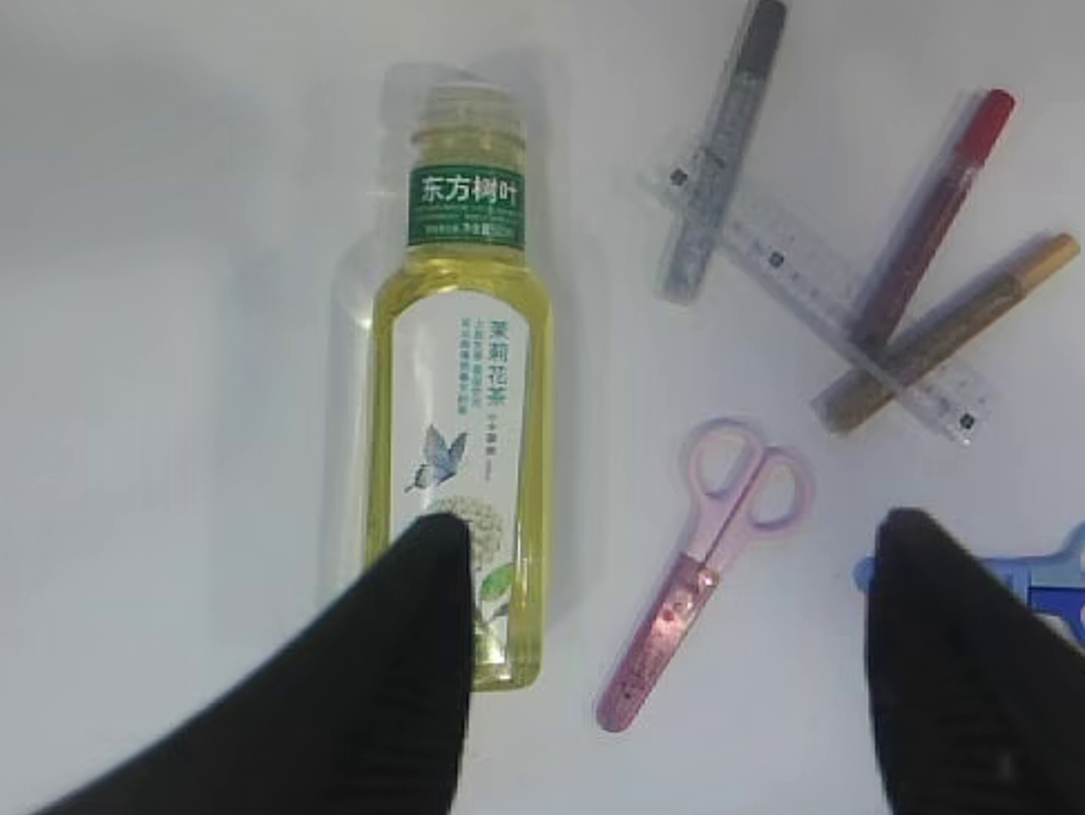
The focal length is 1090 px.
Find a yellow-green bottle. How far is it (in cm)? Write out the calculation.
Position in the image: (461, 313)
Edges: (373, 383), (550, 388)
Apparent span = √((550 - 373)² + (388 - 383)²) = 177 px
True span ≈ 5.7 cm
Depth = focal length · true span / apparent span = 1090 · 5.7 / 177 = 35.1 cm
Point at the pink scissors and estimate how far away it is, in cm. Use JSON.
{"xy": [733, 512], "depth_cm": 42.7}
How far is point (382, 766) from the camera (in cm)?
8.7
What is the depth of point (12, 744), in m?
0.379
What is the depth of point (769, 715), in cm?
42.4
